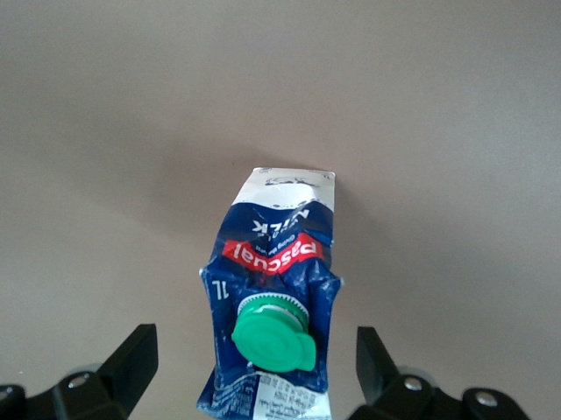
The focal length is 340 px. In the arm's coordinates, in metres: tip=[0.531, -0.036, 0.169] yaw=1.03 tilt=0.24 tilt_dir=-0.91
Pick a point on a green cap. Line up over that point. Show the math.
Green cap: pixel (269, 336)
Going straight down, the gripper lands at: (260, 334)
Gap right in the image ≈ 0.008 m
Gap up in the image ≈ 0.020 m
Image right, in the arm's axes = (cos(yaw), sin(yaw)) = (cos(1.03), sin(1.03)) = (0.515, 0.857)
Image up, in the arm's axes = (-sin(yaw), cos(yaw)) = (-0.857, 0.515)
Move = gap right × image right + gap up × image up = 0.008 × (0.515, 0.857) + 0.020 × (-0.857, 0.515) = (-0.013, 0.017) m
Goal = tip + move = (0.531, -0.036) + (-0.013, 0.017) = (0.518, -0.019) m
Length of the move = √((-0.013)² + 0.017²) = 0.021 m
Lined up already (within 0.02 m)? 0.021 ≥ 0.02, so no
